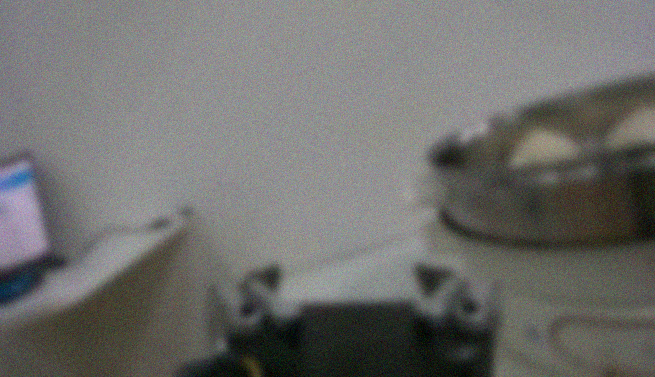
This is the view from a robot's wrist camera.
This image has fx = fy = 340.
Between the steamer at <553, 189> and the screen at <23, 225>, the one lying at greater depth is the screen.
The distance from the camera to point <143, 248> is 57.5 centimetres.
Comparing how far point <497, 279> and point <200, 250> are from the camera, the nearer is point <497, 279>.
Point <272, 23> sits 63.5 centimetres from the camera.
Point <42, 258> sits 68.0 centimetres from the camera.
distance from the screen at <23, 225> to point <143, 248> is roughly 33.8 centimetres
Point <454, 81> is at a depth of 64.8 centimetres.
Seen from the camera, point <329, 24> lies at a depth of 63.2 centimetres.
